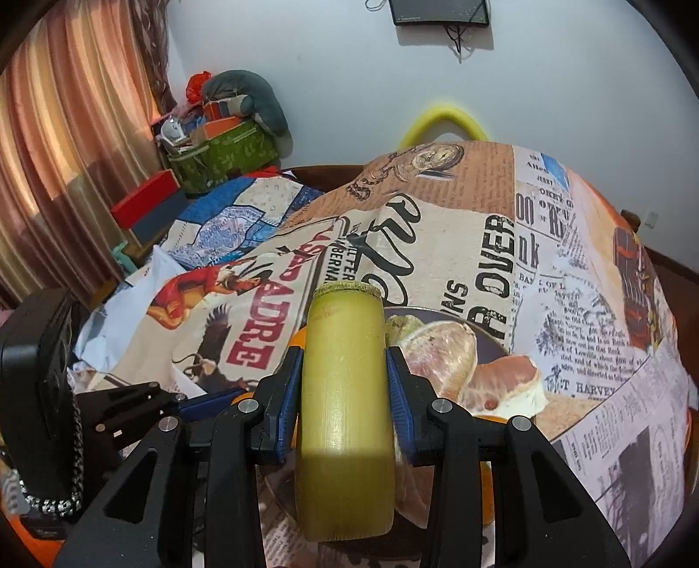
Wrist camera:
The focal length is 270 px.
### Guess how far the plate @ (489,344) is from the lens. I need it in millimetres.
183 millimetres

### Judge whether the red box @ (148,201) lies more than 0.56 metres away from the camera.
yep

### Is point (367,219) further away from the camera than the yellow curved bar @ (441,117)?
nope

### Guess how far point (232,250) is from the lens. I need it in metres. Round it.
0.71 metres

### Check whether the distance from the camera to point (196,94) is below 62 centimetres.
nope

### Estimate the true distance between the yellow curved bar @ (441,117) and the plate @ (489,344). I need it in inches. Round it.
47 inches

